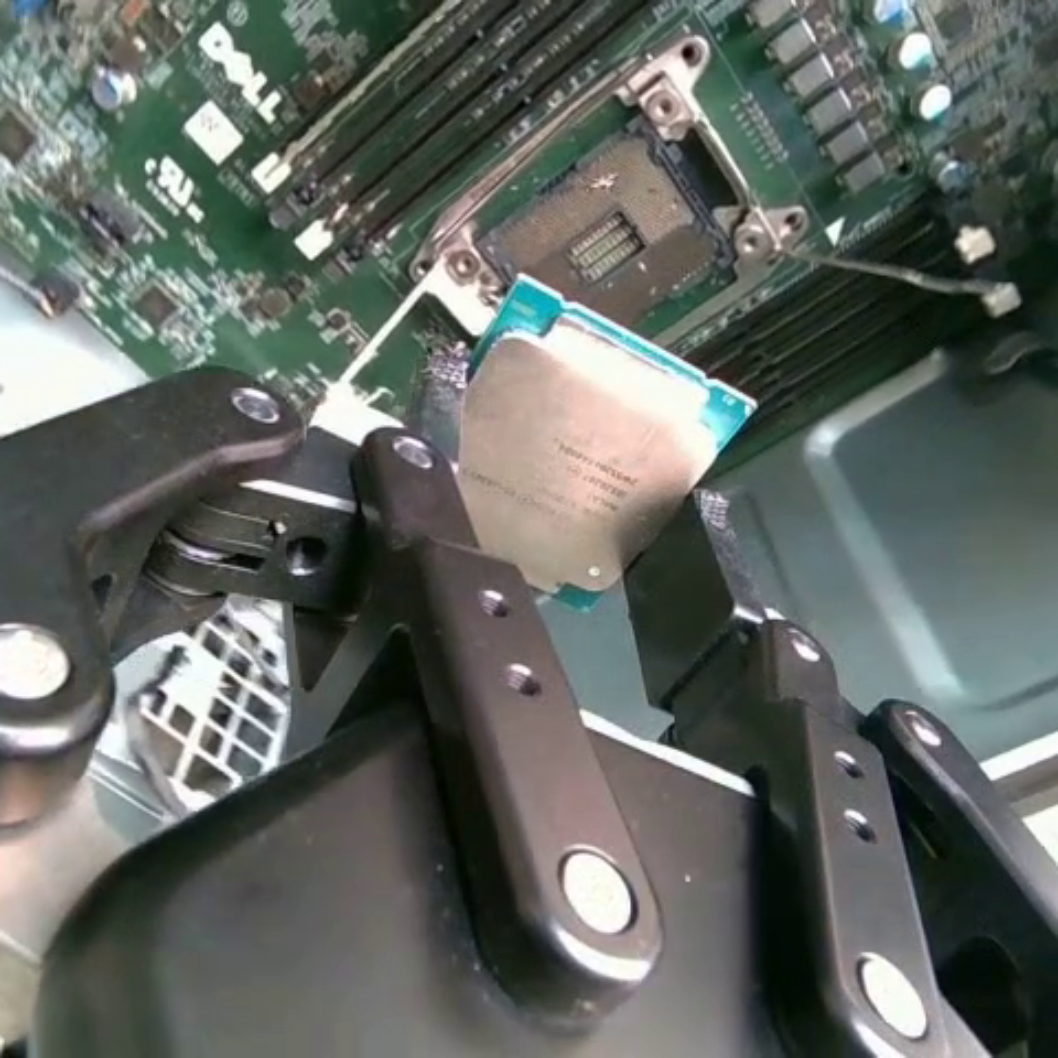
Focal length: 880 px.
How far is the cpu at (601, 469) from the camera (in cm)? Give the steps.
True size ≈ 4.2 cm
Endpoints: (465, 394), (676, 510)
Apparent size = sqrt((676 - 465)^2 + (510 - 394)^2) = 241 px
Depth = focal length * true size / apparent size = 880 * 4.2 / 241 = 15.3 cm
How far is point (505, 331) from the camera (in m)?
0.135
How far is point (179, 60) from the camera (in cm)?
23.4
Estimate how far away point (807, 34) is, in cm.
22.1
